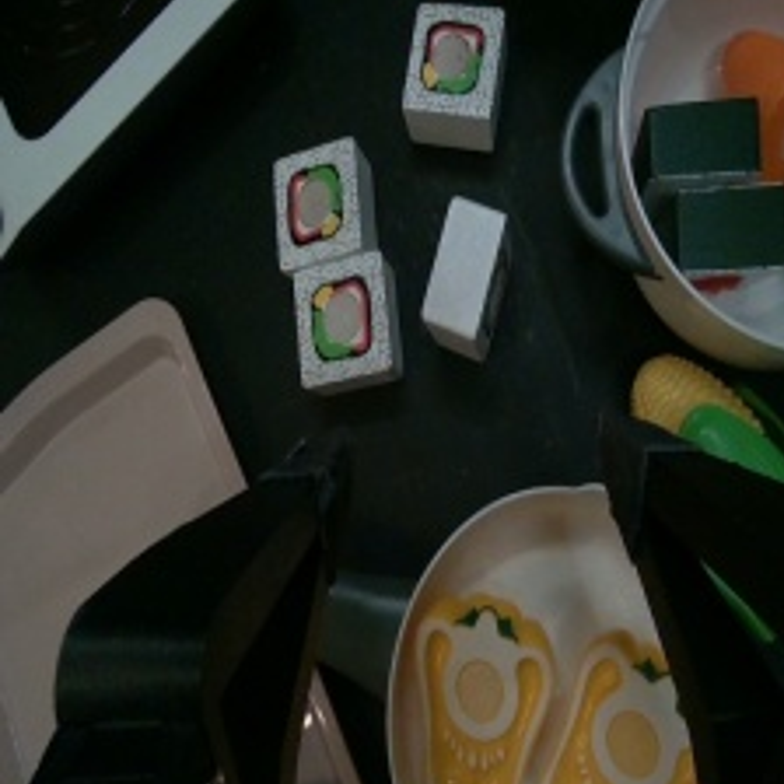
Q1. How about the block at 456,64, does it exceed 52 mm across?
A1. no

